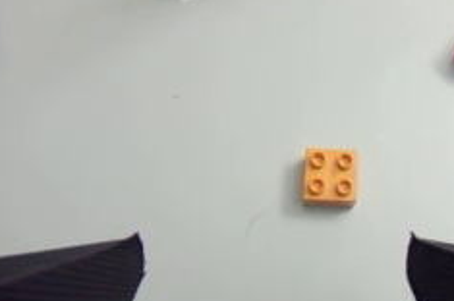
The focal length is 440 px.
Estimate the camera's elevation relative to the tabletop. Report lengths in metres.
0.271 metres
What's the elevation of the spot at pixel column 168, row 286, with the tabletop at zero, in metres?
0.000 metres
